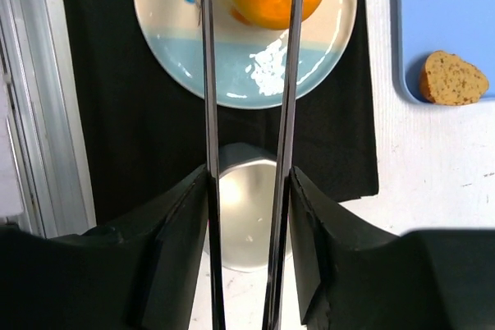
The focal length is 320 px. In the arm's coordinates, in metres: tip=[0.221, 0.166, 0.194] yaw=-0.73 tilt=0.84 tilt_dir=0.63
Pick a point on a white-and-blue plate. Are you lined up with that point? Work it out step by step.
White-and-blue plate: at (246, 71)
Where the gripper would land if lowered vertically: (215, 140)
Error right in the image ~ 0.028 m
Error up in the image ~ 0.068 m
Image right, in the arm's axes = (cos(yaw), sin(yaw)) = (cos(-0.73), sin(-0.73)) = (0.745, -0.667)
Image up, in the arm's axes = (-sin(yaw), cos(yaw)) = (0.667, 0.745)
Move = error right * image right + error up * image up = 0.028 * (0.745, -0.667) + 0.068 * (0.667, 0.745) = (0.066, 0.032) m
New position = tip + move = (0.221, 0.166) + (0.066, 0.032) = (0.287, 0.198) m
Distance to move = sqrt(0.066**2 + 0.032**2) = 0.073 m
Lined up (within 0.02 m)? 0.073 >= 0.02, so no
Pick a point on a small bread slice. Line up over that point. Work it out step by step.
Small bread slice: at (451, 77)
Where the gripper would land if lowered vertically: (215, 140)
Error right in the image ~ 0.252 m
Error up in the image ~ 0.070 m
Image right, in the arm's axes = (cos(yaw), sin(yaw)) = (cos(-0.73), sin(-0.73)) = (0.745, -0.667)
Image up, in the arm's axes = (-sin(yaw), cos(yaw)) = (0.667, 0.745)
Move = error right * image right + error up * image up = 0.252 * (0.745, -0.667) + 0.070 * (0.667, 0.745) = (0.234, -0.116) m
New position = tip + move = (0.221, 0.166) + (0.234, -0.116) = (0.455, 0.050) m
Distance to move = sqrt(0.234**2 + (-0.116)**2) = 0.261 m
Lined up before the move (within 0.02 m)? 0.261 >= 0.02, so no
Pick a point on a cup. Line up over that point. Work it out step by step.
Cup: at (246, 215)
Where the gripper would land if lowered vertically: (215, 140)
Error right in the image ~ 0.012 m
Error up in the image ~ -0.043 m
Image right, in the arm's axes = (cos(yaw), sin(yaw)) = (cos(-0.73), sin(-0.73)) = (0.745, -0.667)
Image up, in the arm's axes = (-sin(yaw), cos(yaw)) = (0.667, 0.745)
Move = error right * image right + error up * image up = 0.012 * (0.745, -0.667) + (-0.043) * (0.667, 0.745) = (-0.020, -0.040) m
New position = tip + move = (0.221, 0.166) + (-0.020, -0.040) = (0.201, 0.126) m
Distance to move = sqrt((-0.020)**2 + (-0.040)**2) = 0.045 m
Lined up before the move (within 0.02 m)? 0.045 >= 0.02, so no
